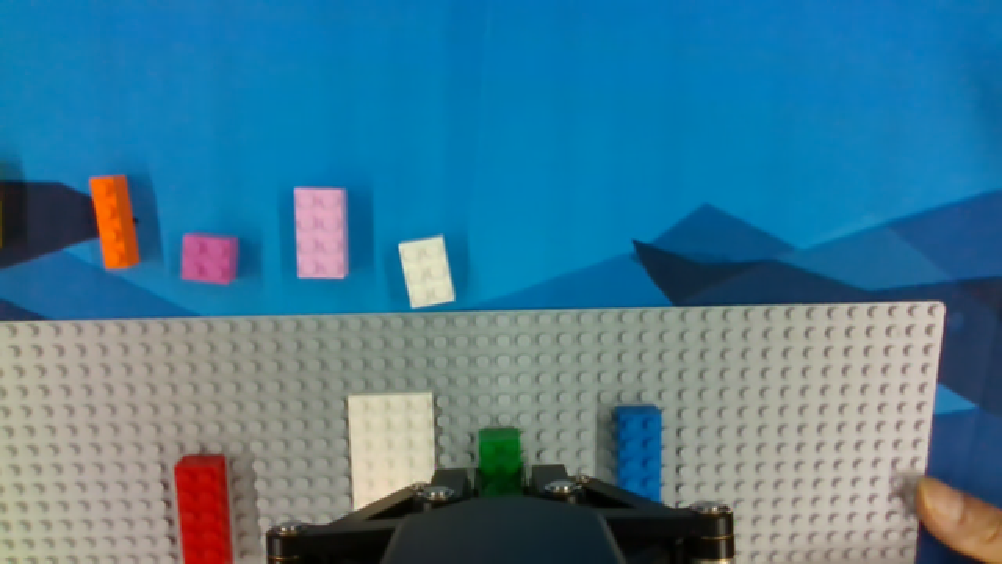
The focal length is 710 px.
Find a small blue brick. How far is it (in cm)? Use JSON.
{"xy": [637, 417], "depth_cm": 26.8}
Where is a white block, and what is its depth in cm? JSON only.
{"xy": [392, 420], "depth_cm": 27.5}
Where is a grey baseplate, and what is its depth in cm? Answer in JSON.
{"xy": [791, 386], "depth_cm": 27.8}
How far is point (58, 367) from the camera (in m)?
0.27
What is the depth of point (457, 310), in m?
0.27
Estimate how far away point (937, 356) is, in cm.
27.8
